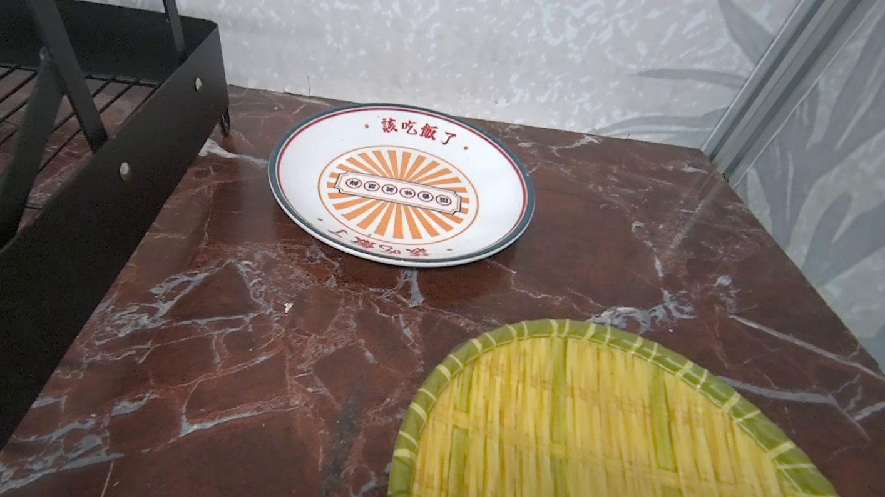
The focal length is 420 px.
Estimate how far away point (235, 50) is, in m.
0.403
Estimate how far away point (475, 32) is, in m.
0.385
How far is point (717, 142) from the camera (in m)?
0.419
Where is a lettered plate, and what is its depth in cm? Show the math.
Pixel: (400, 186)
Endpoints: (269, 161), (532, 209)
Size in the image = √((532 - 269)² + (209 - 161)²) = 267 px
Real size ≈ 17.9 cm
Depth = focal length × real size / size in the image = 420 × 17.9 / 267 = 28.2 cm
